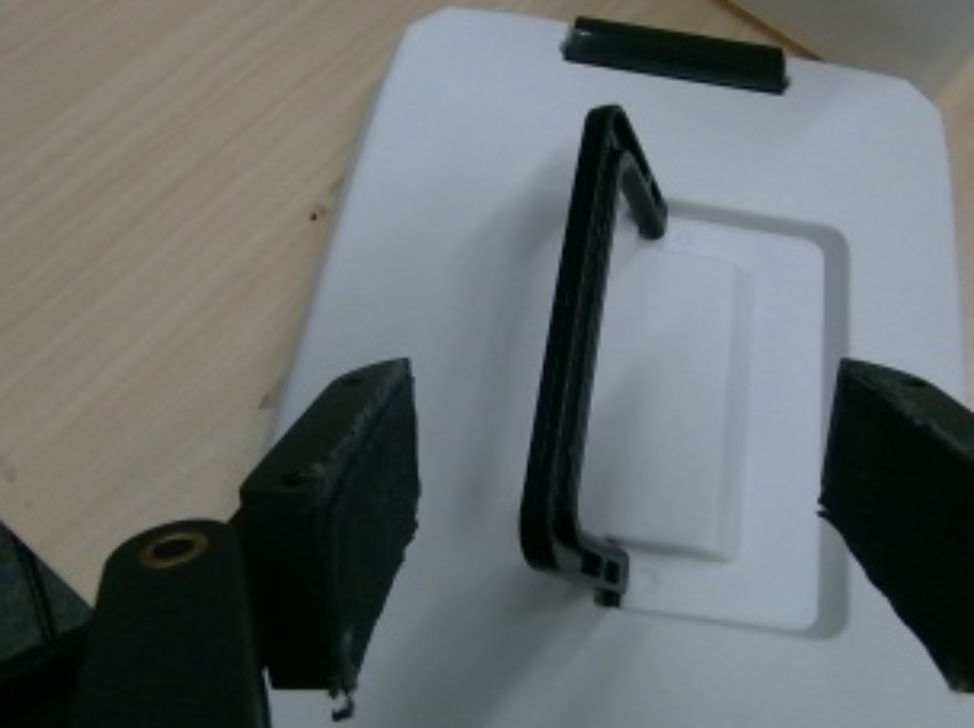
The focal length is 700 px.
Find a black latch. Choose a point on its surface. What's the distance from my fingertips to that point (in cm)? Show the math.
Where the fingertips would meet: at (621, 407), depth ≈ 11.4 cm
Black latch: at (669, 55), depth ≈ 21.2 cm
Ahead = object depth - fingertip depth = 21.2 - 11.4 = 9.8 cm
Right of the fingertips ≈ 2.3 cm
Down from the fingertips ≈ -10.1 cm
Straight-line distance = sqrt(ahead^2 + right^2 + down^2) = sqrt(9.8^2 + 2.3^2 + (-10.1)^2) = 14.3 cm
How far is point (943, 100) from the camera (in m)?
0.251
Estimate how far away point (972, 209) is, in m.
0.235
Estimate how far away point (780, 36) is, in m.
0.256
